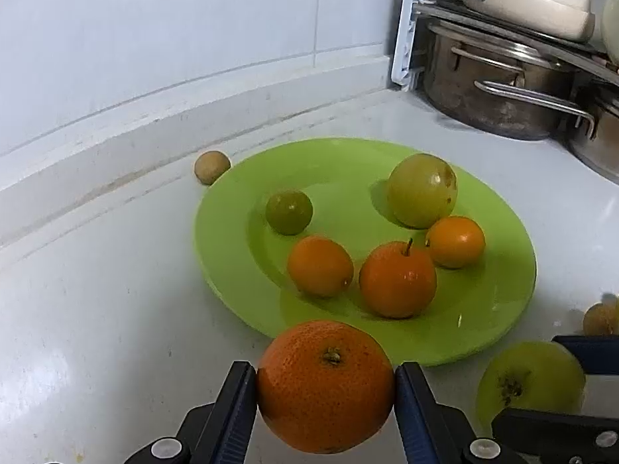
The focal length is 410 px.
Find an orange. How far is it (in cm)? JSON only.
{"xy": [323, 379], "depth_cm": 10.4}
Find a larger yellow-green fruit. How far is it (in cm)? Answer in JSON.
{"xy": [423, 184], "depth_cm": 24.8}
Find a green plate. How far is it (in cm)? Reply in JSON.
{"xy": [478, 301], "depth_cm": 22.0}
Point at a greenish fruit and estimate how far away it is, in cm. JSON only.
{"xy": [537, 376], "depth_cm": 14.1}
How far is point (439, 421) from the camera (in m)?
0.088
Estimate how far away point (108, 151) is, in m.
0.278
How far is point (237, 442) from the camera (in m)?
0.090
